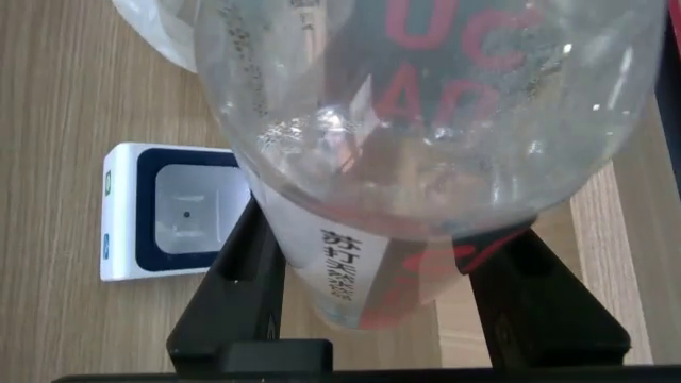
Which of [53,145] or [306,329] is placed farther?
[306,329]

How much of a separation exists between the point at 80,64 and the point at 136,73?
41mm

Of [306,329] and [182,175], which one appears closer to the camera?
[182,175]

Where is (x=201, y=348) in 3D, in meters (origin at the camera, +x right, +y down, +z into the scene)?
(-0.027, 0.031, 0.067)

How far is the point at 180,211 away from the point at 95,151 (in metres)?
0.100

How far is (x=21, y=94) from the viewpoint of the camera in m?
0.263

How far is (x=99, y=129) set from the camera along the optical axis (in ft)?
0.950

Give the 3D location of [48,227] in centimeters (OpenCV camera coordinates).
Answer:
(-22.0, 2.8, 25.9)

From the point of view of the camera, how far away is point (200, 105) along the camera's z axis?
1.127ft

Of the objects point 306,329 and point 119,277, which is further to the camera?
point 306,329

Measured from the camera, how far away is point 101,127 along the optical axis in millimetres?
291

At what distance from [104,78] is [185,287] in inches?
7.72

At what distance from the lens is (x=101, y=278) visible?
0.267m

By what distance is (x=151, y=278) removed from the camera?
0.972 feet

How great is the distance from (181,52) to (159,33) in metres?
0.022

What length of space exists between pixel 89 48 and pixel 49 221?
0.149 m

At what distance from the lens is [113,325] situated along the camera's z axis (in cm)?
27.4

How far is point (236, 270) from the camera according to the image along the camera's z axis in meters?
0.086

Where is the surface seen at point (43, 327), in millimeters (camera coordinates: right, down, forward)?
(-214, 99, 249)

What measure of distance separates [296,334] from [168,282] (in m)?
0.146

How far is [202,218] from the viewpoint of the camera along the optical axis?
26.6 centimetres
